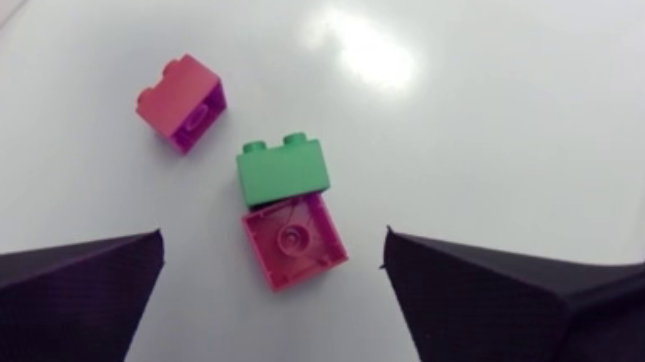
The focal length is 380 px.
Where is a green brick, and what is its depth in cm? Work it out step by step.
Position in the image: (282, 171)
Edge pixels: (240, 177), (322, 158)
Span in pixels = √((322 − 240)² + (177 − 158)²) = 84 px
True span ≈ 3.1 cm
Distance = focal length × true span ÷ span in pixels = 380 × 3.1 ÷ 84 = 14.0 cm
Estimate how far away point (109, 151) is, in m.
0.168
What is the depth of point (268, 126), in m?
0.174
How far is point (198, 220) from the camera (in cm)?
16.2
